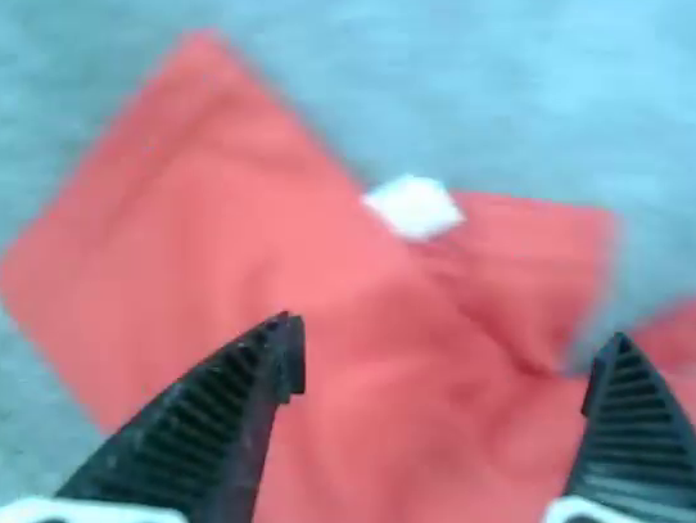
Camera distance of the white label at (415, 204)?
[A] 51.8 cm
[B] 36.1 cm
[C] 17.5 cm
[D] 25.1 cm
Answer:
C
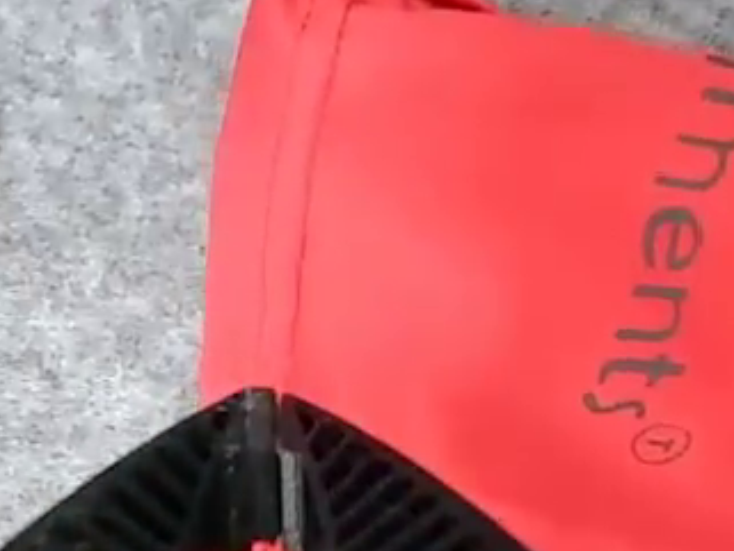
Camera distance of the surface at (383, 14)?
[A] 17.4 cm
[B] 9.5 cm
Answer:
A
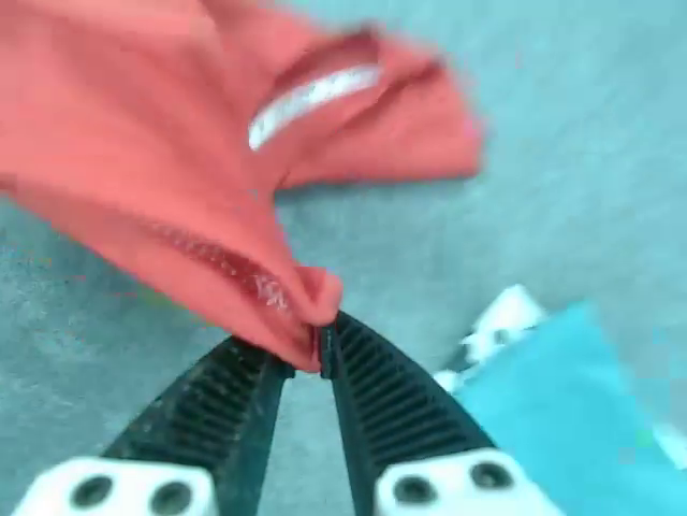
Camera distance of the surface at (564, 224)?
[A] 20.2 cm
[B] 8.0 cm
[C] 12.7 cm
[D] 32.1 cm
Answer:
D
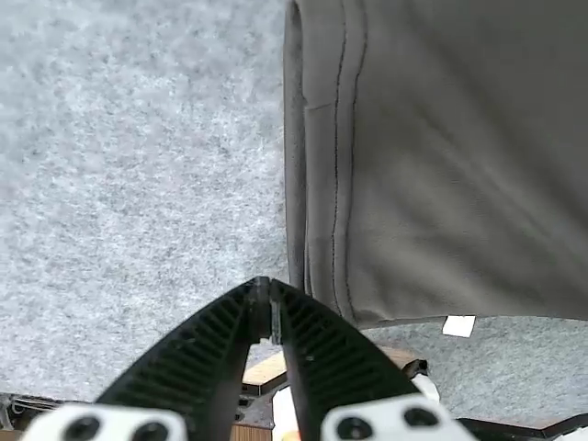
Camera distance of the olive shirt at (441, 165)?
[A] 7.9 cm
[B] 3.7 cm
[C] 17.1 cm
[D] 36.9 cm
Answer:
C
